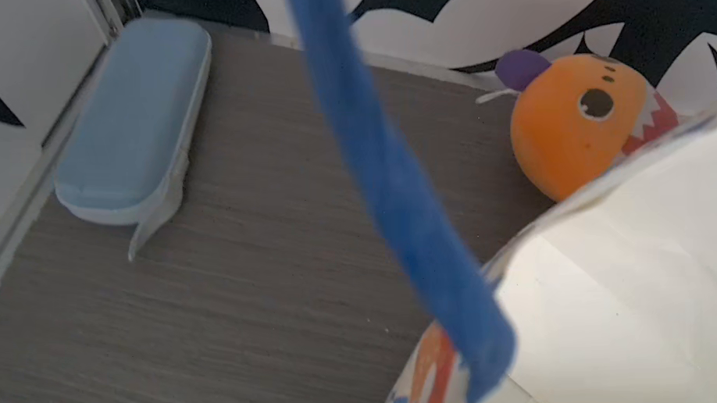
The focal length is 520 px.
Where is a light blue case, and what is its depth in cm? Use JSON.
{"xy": [122, 168], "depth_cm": 38.4}
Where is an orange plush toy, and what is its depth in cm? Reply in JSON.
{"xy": [590, 109], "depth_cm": 36.8}
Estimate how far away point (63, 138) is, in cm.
49.6
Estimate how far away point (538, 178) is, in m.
0.40
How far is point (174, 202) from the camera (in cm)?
40.2
